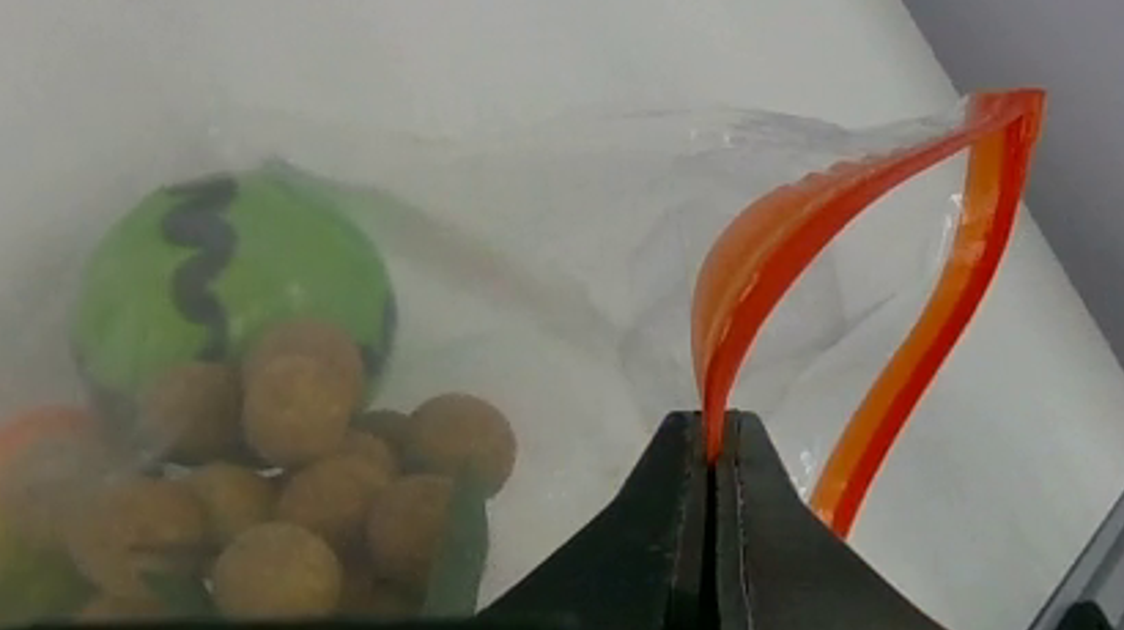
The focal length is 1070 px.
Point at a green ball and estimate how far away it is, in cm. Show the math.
Pixel: (226, 258)
Endpoints: (80, 289), (384, 275)
Size in pixels = √((384 - 80)² + (289 - 275)²) = 304 px
True size ≈ 9.8 cm
Depth = focal length · true size / size in pixels = 1070 · 9.8 / 304 = 34.5 cm
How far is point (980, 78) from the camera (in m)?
0.707
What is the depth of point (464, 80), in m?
0.452
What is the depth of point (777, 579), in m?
0.088
